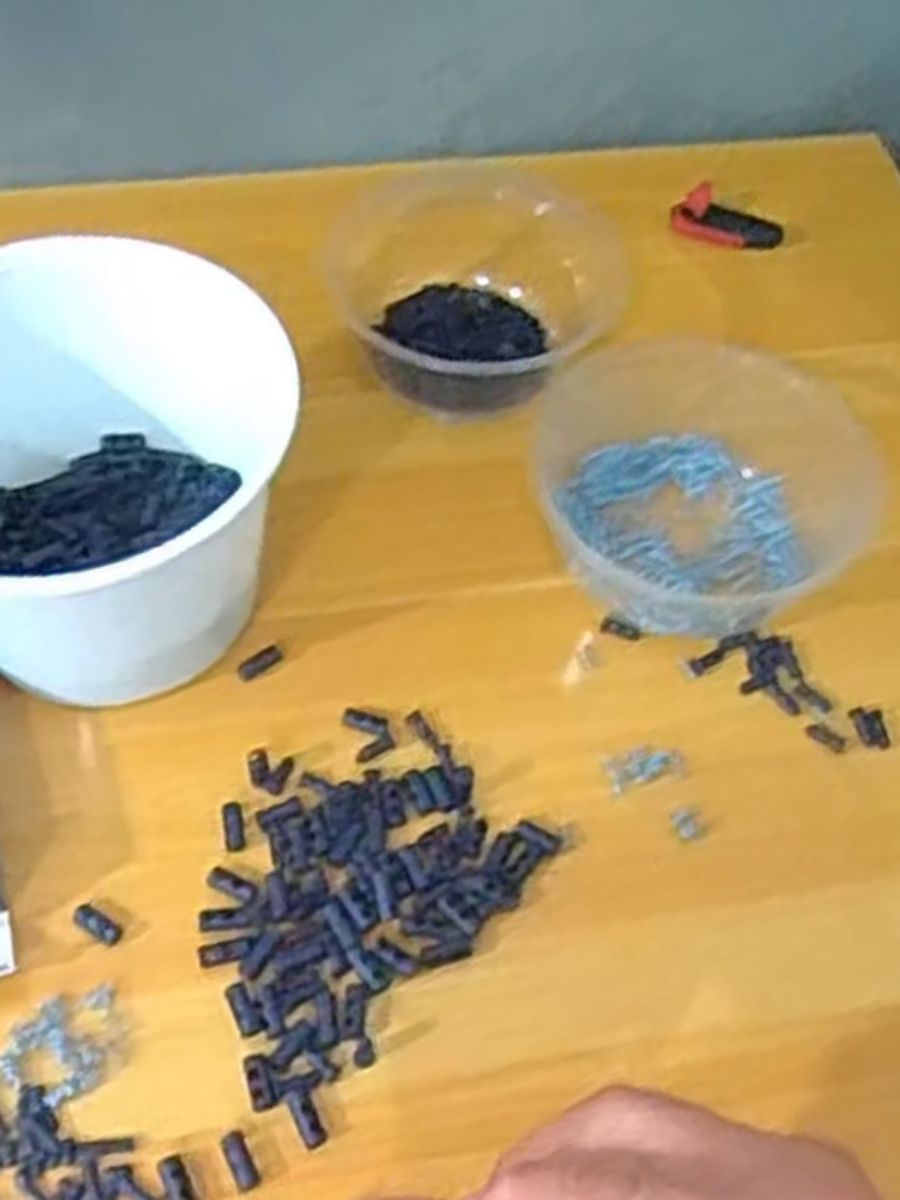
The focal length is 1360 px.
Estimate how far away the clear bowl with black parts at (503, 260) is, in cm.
64.7
